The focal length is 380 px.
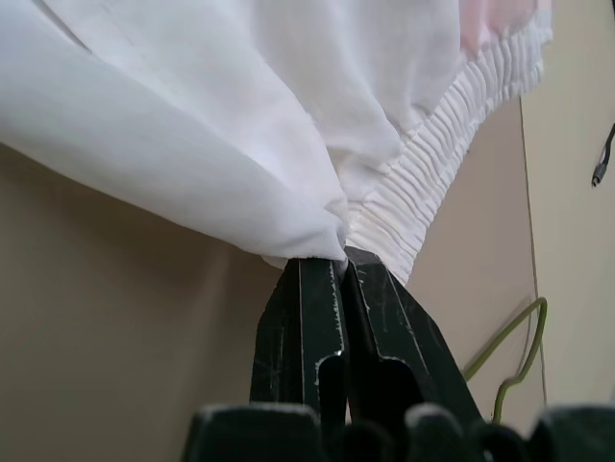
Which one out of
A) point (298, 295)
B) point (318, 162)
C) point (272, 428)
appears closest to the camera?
point (272, 428)

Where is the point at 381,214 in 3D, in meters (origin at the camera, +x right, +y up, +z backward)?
(0.024, 0.005, -0.116)

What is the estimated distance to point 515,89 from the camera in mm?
156

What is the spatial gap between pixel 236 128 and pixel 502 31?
117 mm

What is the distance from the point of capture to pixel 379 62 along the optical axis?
107 mm

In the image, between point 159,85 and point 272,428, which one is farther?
point 159,85

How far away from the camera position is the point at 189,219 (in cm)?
7.0

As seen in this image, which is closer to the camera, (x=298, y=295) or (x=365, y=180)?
(x=298, y=295)

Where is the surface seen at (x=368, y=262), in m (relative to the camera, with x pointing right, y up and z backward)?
(0.013, -0.006, -0.074)

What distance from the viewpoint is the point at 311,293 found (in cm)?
6.7

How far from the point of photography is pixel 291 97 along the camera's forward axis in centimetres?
9.4

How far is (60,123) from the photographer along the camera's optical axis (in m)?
0.08

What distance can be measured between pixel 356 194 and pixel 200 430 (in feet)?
0.26

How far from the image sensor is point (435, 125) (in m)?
0.13

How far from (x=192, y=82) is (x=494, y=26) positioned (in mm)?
119

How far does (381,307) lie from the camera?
0.215ft

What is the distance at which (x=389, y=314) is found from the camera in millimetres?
65

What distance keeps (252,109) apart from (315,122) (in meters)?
0.02

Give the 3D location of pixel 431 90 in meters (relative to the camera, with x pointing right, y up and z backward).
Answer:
(0.042, 0.045, -0.123)

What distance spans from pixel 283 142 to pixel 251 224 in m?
0.03

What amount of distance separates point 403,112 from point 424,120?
12mm

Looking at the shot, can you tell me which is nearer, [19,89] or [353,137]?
[19,89]

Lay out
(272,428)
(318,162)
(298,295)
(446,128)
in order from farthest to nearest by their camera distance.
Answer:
(446,128), (318,162), (298,295), (272,428)
